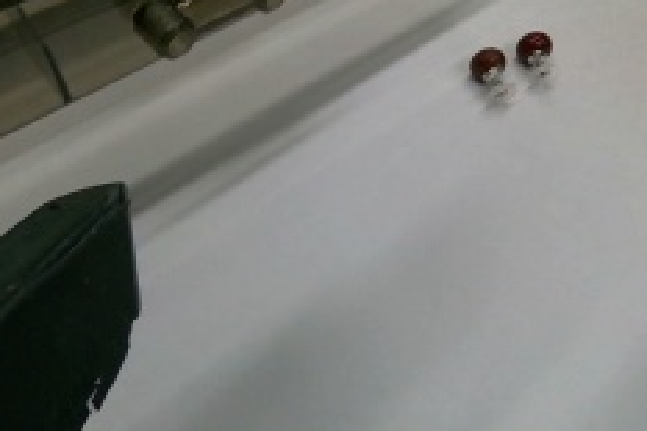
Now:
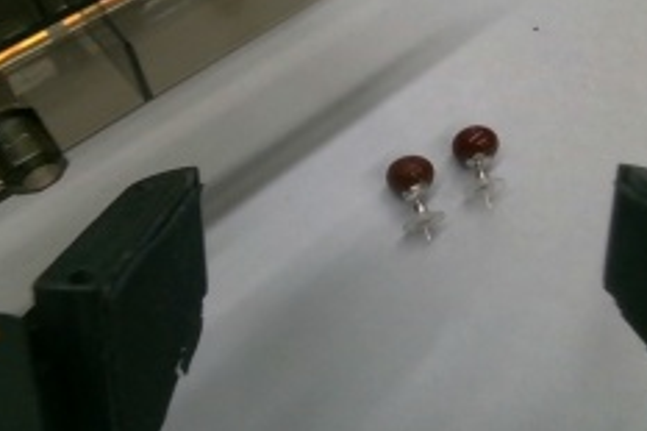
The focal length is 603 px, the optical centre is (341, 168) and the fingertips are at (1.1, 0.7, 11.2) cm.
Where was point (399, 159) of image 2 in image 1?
[481, 50]
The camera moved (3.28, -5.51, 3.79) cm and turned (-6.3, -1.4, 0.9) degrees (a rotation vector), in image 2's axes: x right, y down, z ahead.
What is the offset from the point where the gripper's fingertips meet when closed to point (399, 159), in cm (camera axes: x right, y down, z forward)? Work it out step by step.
Same point in image 1: (481, 50)
Lens distortion: small
With the camera's turn undone = (481, 50) rotated by (6.3, 1.4, -0.9) degrees = (498, -24)
Parallax in y = -24 − 159 = -183 px
Pixels from centre = -24 − 168 = -192 px
Depth = (focal length × move down − pixels from centre × move ahead) / parallax = (603 × (-5.51) − (-192) × 3.79) / (-183) = (-3322.53 − (-727.68)) / (-183) = -2594.85 / (-183) = 14.2 cm
Right of the camera = (x − centre x) × depth / focal length = (399 − 341) × 14.2 / 603 = 1.4 cm
Down from the camera = (y − centre y) × depth / focal length = (159 − 168) × 14.2 / 603 = -0.2 cm
Offset = (right, down, depth) − fingertips = (1.4, -0.2, 14.2) − (1.1, 0.7, 11.2) = (0.3, -0.9, 3.0) cm
Would the fingertips close on that exact spot? no
